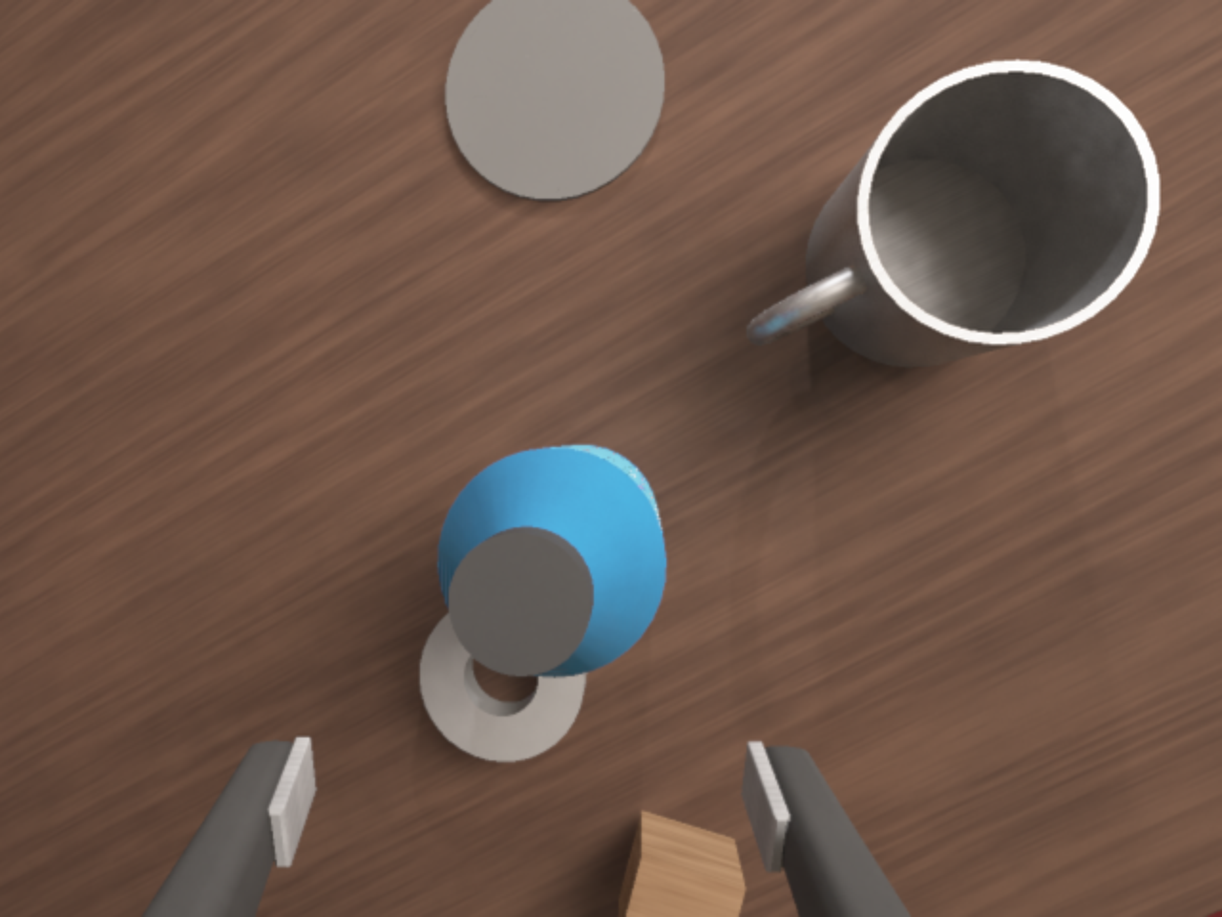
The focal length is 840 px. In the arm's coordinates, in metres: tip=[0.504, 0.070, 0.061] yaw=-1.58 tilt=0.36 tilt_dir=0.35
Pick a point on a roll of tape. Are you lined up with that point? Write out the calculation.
Roll of tape: pixel (489, 715)
Going straight down, the gripper lands at: (570, 644)
Error right in the picture ≈ -0.046 m
Error up in the picture ≈ -0.067 m
Picture right, in the arm's axes = (cos(yaw), sin(yaw)) = (cos(-1.58), sin(-1.58)) = (-0.009, -1.000)
Picture up, in the arm's axes = (-sin(yaw), cos(yaw)) = (1.000, -0.009)
Move = error right × picture right + error up × picture up = -0.046 × (-0.009, -1.000) + (-0.067) × (1.000, -0.009) = (-0.067, 0.047) m
New position = tip + move = (0.504, 0.070) + (-0.067, 0.047) = (0.437, 0.117) m
Length of the move = √((-0.067)² + 0.047²) = 0.082 m
Lined up (within 0.02 m)? 0.082 ≥ 0.02, so no
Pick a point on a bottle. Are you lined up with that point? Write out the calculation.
Bottle: pixel (539, 574)
Going straight down, the gripper lands at: (570, 644)
Error right in the picture ≈ -0.004 m
Error up in the picture ≈ 0.022 m
Picture right, in the arm's axes = (cos(yaw), sin(yaw)) = (cos(-1.58), sin(-1.58)) = (-0.009, -1.000)
Picture up, in the arm's axes = (-sin(yaw), cos(yaw)) = (1.000, -0.009)
Move = error right × picture right + error up × picture up = -0.004 × (-0.009, -1.000) + 0.022 × (1.000, -0.009) = (0.022, 0.004) m
New position = tip + move = (0.504, 0.070) + (0.022, 0.004) = (0.526, 0.074) m
Length of the move = √(0.022² + 0.004²) = 0.022 m
Lined up (within 0.02 m)? 0.022 ≥ 0.02, so no
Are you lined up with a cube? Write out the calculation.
Cube: pixel (680, 872)
Going straight down, the gripper lands at: (570, 644)
Error right in the picture ≈ 0.032 m
Error up in the picture ≈ -0.117 m
Picture right, in the arm's axes = (cos(yaw), sin(yaw)) = (cos(-1.58), sin(-1.58)) = (-0.009, -1.000)
Picture up, in the arm's axes = (-sin(yaw), cos(yaw)) = (1.000, -0.009)
Move = error right × picture right + error up × picture up = 0.032 × (-0.009, -1.000) + (-0.117) × (1.000, -0.009) = (-0.117, -0.031) m
New position = tip + move = (0.504, 0.070) + (-0.117, -0.031) = (0.387, 0.039) m
Length of the move = √((-0.117)² + (-0.031)²) = 0.121 m
Lined up (within 0.02 m)? 0.121 ≥ 0.02, so no
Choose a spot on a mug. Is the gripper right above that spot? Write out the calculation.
Mug: pixel (980, 220)
Going straight down, the gripper lands at: (570, 644)
Error right in the picture ≈ 0.150 m
Error up in the picture ≈ 0.138 m
Picture right, in the arm's axes = (cos(yaw), sin(yaw)) = (cos(-1.58), sin(-1.58)) = (-0.009, -1.000)
Picture up, in the arm's axes = (-sin(yaw), cos(yaw)) = (1.000, -0.009)
Move = error right × picture right + error up × picture up = 0.150 × (-0.009, -1.000) + 0.138 × (1.000, -0.009) = (0.137, -0.151) m
New position = tip + move = (0.504, 0.070) + (0.137, -0.151) = (0.641, -0.081) m
Length of the move = √(0.137² + (-0.151)²) = 0.204 m
Lined up (within 0.02 m)? 0.204 ≥ 0.02, so no
